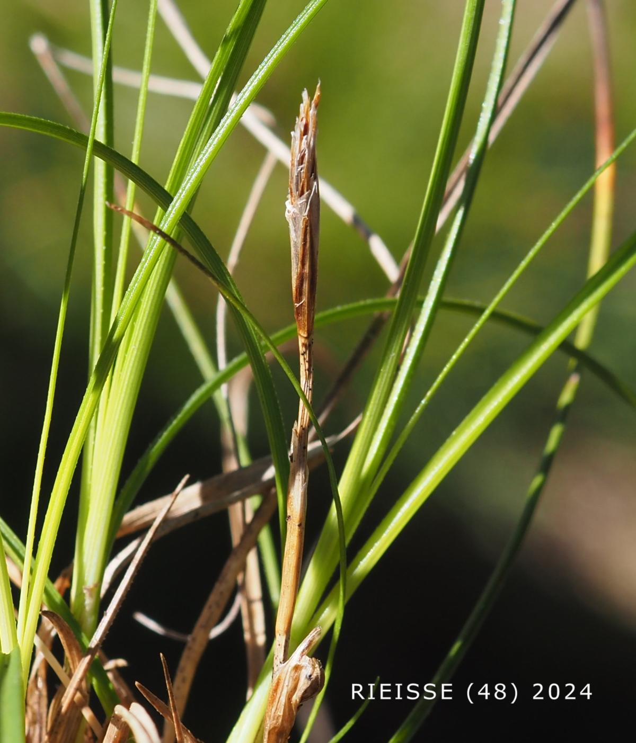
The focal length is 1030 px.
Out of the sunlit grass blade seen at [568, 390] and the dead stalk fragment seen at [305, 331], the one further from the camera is the sunlit grass blade.
